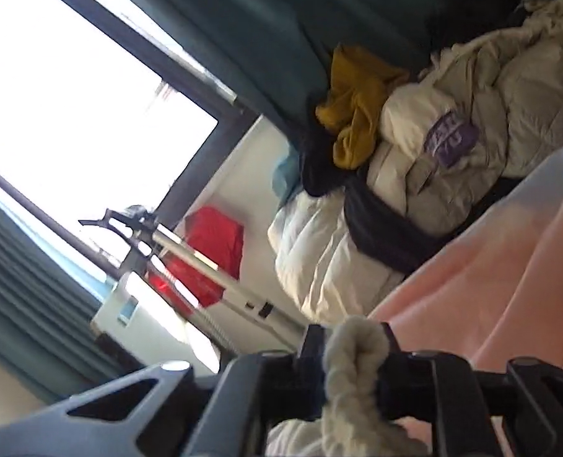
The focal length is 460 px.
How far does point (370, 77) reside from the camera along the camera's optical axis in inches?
40.74

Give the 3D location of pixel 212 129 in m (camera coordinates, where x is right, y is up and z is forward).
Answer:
(-0.251, 0.350, 1.598)

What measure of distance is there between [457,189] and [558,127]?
0.248m

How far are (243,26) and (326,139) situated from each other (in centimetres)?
44.4

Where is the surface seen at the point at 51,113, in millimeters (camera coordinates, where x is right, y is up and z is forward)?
(-949, 458, 1670)

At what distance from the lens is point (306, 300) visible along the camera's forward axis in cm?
104.0

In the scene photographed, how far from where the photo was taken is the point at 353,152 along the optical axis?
1.014 meters

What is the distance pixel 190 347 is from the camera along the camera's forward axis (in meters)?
1.183

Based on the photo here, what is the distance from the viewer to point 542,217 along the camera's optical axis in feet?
1.136

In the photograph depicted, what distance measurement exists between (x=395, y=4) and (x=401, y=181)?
66.0cm

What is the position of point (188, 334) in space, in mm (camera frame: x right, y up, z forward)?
(-259, -289, 1224)

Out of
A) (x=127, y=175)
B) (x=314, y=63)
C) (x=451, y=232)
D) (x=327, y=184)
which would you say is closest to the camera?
(x=451, y=232)

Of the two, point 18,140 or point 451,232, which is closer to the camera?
point 451,232

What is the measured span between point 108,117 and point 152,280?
74.0cm

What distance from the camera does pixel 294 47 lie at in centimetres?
127.0

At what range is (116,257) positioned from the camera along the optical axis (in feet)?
6.073

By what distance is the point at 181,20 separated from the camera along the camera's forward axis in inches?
47.63

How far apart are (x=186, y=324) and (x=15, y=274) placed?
979 millimetres

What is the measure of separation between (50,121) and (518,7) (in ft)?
5.632

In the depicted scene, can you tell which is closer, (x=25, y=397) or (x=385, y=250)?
(x=385, y=250)

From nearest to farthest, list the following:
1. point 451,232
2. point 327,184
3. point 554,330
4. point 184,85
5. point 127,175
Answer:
point 554,330 → point 451,232 → point 327,184 → point 184,85 → point 127,175

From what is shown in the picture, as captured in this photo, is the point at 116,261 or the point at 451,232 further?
the point at 116,261

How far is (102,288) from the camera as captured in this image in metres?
1.717
